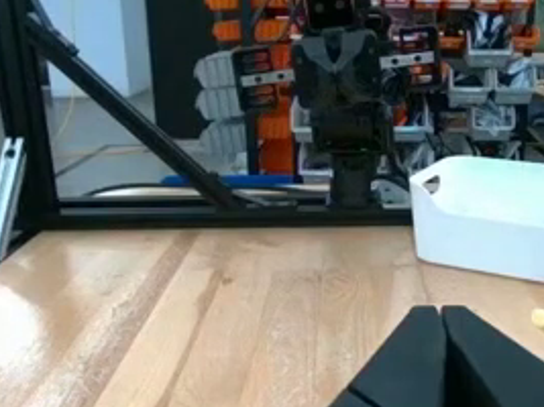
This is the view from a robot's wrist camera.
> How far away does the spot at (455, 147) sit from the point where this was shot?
around 2357 millimetres
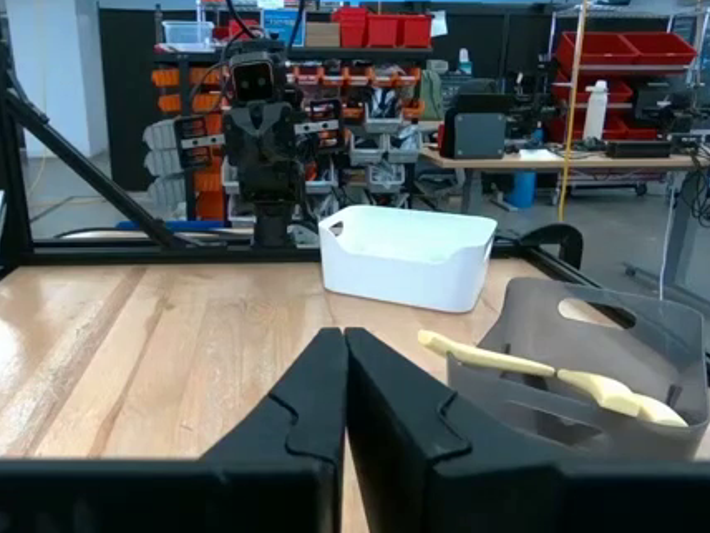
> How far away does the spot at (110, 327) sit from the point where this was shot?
around 536 millimetres
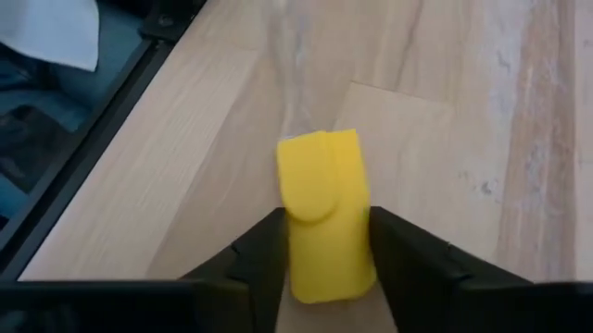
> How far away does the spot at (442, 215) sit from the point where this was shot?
around 111 millimetres
